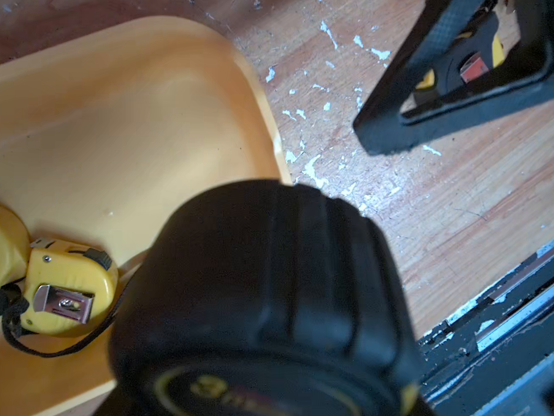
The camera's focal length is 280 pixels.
From the viewpoint of this photo, the spot at (145, 192) is 205mm away.
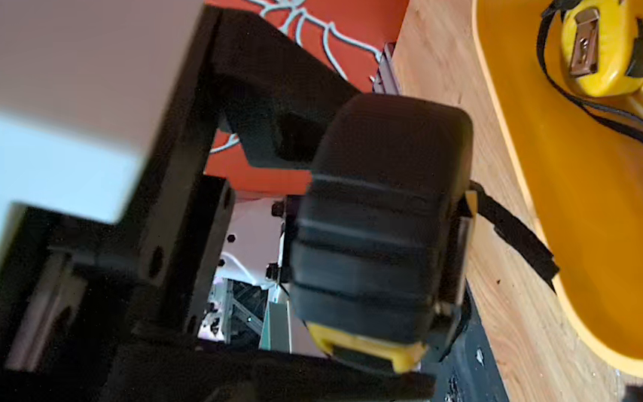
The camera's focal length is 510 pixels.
From the viewpoint of this photo, the spot at (571, 245) is 208mm away.
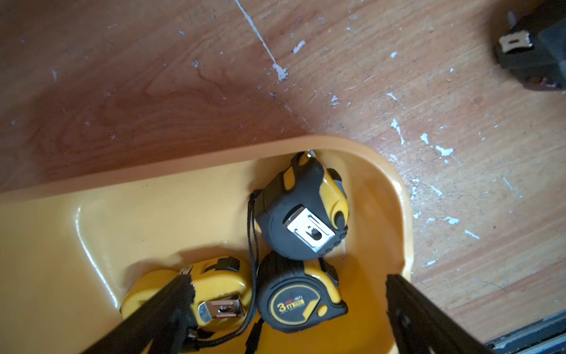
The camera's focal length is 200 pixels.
From the viewpoint of this photo, the storage box seen at (153, 214) is 161mm away.
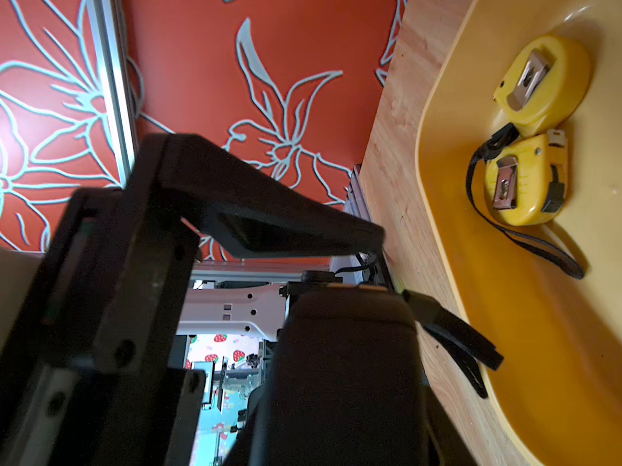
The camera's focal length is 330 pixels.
From the viewpoint of this photo, the strapped yellow tape measure seen at (524, 183) is 191mm away.
